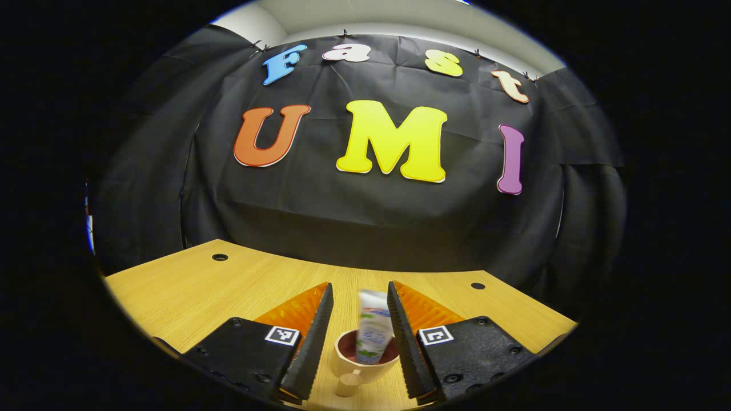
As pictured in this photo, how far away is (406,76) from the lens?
0.525 metres

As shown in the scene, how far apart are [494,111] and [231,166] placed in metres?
1.142

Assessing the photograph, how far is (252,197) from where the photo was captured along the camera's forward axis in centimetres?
55.9

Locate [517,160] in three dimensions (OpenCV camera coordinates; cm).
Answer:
(61.7, -22.8, 52.0)

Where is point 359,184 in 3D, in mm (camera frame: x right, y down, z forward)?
(-15, -87, 553)

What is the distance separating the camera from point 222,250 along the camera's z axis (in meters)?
0.482

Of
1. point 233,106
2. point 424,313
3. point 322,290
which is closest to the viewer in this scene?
point 424,313

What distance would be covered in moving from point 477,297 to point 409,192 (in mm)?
423

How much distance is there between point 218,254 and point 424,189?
72.0 cm

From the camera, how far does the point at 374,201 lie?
21.81 inches

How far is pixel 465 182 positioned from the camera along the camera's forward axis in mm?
544

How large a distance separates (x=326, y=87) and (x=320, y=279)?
766 mm

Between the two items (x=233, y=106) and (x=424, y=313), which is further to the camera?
(x=233, y=106)

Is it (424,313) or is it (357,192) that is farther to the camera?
(357,192)

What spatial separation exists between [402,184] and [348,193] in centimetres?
17.3

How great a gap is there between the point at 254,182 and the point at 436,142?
2.118 feet

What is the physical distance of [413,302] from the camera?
100 millimetres

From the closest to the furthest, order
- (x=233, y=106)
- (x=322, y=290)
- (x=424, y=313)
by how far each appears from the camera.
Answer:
(x=424, y=313) < (x=322, y=290) < (x=233, y=106)

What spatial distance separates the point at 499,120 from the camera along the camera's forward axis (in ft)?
1.790

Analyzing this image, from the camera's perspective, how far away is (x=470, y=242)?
1.900 ft

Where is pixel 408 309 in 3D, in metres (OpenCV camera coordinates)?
(0.026, 0.067, 0.091)

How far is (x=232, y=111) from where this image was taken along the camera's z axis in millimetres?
529

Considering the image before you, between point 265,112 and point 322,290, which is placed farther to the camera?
point 265,112
